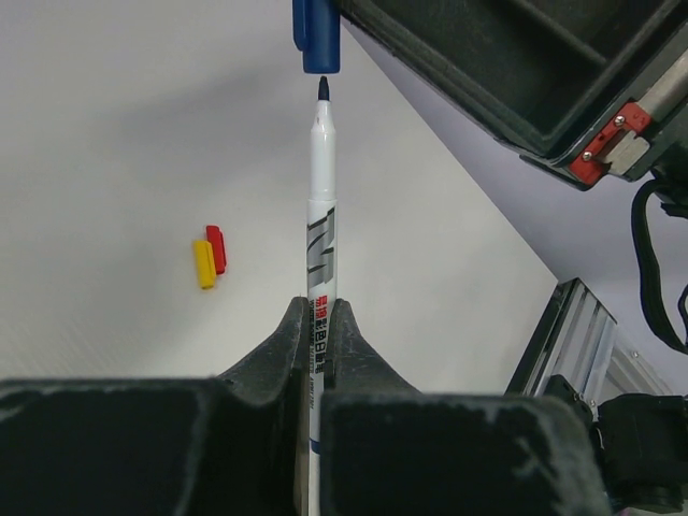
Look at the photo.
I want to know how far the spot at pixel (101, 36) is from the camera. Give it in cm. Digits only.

38.7

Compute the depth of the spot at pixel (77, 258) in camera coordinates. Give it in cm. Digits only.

29.9

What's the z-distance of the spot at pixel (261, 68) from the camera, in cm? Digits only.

47.8

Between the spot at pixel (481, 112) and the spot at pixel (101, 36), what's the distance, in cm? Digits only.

41.6

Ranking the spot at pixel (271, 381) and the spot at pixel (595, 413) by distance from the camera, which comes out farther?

spot at pixel (595, 413)

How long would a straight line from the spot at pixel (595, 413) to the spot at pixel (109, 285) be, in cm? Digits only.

56.3

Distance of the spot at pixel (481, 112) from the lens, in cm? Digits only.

11.1

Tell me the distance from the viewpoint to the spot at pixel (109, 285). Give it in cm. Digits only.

30.2

